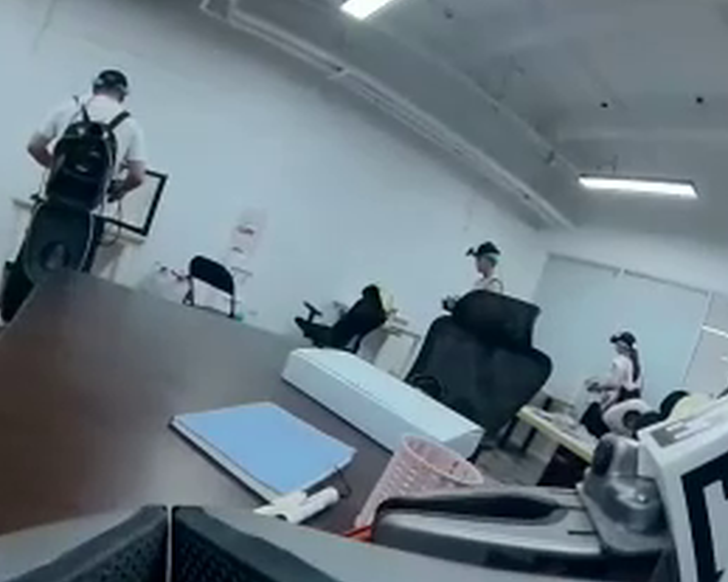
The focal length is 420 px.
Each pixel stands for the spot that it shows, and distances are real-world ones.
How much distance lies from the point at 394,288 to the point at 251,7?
314.8 centimetres

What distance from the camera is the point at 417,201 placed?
489.7cm

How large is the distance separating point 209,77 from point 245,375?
11.989 feet

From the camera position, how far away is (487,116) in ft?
16.31

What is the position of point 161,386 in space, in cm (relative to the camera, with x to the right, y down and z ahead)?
(-25.2, 12.7, 49.9)

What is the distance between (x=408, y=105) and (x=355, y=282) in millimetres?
1818

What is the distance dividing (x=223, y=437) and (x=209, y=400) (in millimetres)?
108

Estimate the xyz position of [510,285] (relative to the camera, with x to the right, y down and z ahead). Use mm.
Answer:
(1886, -74, 5899)

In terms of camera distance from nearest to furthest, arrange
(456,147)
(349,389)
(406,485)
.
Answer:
(406,485)
(349,389)
(456,147)

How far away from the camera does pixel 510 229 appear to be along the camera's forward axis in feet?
18.86

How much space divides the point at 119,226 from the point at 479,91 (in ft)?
11.78

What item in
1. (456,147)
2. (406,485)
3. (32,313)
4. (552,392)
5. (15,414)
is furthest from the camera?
(552,392)

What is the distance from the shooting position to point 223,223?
376.6cm

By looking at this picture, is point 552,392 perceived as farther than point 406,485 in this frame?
Yes

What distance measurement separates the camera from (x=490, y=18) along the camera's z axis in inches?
147.93

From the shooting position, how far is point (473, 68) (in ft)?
15.25

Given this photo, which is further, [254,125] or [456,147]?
[456,147]

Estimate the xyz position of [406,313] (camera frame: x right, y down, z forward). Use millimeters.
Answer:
(471, 247, 5039)

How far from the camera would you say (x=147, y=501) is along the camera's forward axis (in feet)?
0.91

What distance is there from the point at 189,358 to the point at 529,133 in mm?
5049

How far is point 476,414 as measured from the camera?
1564 mm

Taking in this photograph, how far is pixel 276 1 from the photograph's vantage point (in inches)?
136.00

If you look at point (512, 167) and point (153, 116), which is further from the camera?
point (512, 167)
